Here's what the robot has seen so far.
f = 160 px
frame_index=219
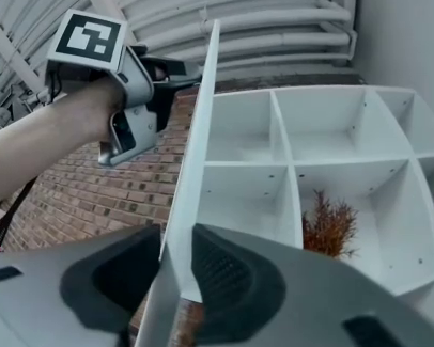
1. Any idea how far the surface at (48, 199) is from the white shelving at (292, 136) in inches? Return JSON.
{"estimate_in": 64.3}
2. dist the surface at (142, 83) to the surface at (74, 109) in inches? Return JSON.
{"estimate_in": 2.9}
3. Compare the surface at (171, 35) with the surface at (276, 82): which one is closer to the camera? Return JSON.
{"estimate": "surface at (171, 35)"}
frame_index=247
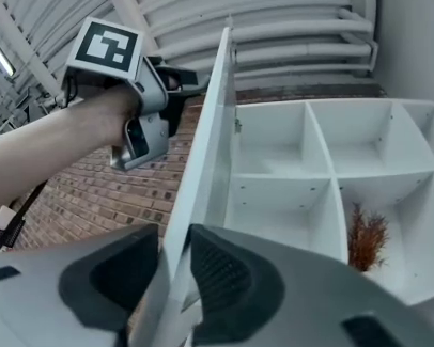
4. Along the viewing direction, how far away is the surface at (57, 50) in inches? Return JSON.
{"estimate_in": 41.4}
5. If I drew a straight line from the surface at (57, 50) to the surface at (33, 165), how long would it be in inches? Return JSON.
{"estimate_in": 103.7}
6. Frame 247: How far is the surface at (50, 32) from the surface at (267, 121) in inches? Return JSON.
{"estimate_in": 103.4}
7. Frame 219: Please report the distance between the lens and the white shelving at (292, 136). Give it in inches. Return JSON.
{"estimate_in": 28.3}
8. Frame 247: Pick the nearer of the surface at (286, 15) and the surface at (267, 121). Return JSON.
{"estimate": "surface at (267, 121)"}
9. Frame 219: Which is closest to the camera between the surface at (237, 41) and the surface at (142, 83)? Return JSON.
{"estimate": "surface at (142, 83)"}
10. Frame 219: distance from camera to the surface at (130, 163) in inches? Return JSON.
{"estimate_in": 34.6}
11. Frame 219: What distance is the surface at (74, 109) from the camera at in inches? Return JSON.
{"estimate_in": 4.1}
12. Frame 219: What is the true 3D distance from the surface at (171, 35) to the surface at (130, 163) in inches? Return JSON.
{"estimate_in": 36.3}
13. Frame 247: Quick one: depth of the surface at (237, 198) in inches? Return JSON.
{"estimate_in": 22.5}
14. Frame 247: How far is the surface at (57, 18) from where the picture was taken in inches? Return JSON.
{"estimate_in": 27.5}
